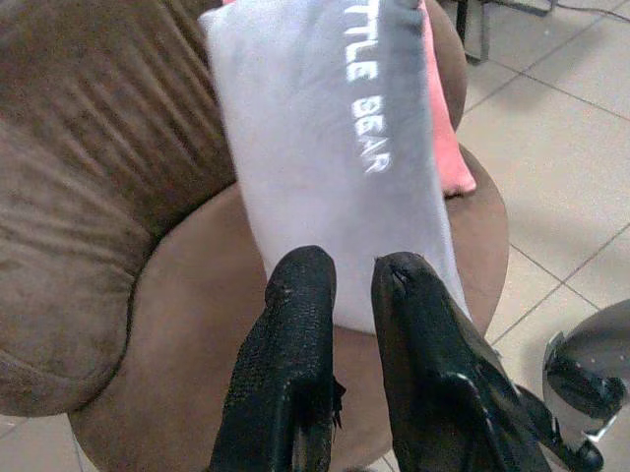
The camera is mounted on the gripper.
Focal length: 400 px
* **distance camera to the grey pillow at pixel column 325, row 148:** 37 centimeters
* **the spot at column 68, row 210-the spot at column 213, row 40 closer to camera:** The spot at column 213, row 40
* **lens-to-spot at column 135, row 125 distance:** 62 centimeters
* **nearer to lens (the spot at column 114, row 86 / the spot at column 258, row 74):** The spot at column 258, row 74
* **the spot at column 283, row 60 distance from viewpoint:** 36 centimeters
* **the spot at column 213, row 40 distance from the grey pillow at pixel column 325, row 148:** 17 centimeters
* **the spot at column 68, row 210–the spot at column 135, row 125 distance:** 16 centimeters
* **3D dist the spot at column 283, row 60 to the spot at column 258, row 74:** 3 centimeters
